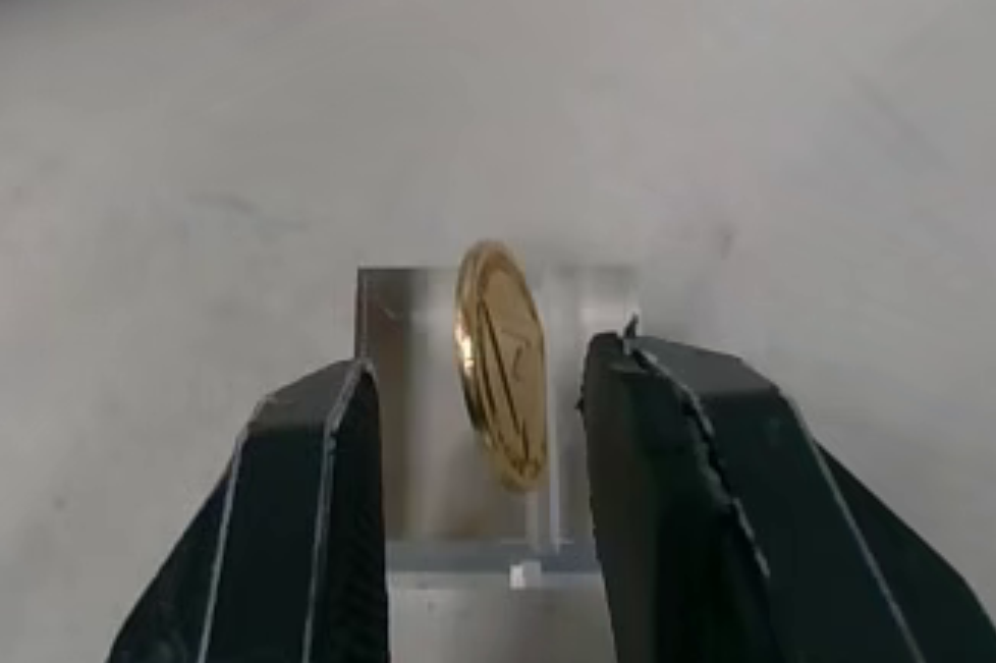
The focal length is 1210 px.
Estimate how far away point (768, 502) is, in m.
0.070
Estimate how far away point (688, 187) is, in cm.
14.0
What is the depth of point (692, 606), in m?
0.071
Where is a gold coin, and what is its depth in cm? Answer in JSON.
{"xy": [496, 325], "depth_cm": 10.6}
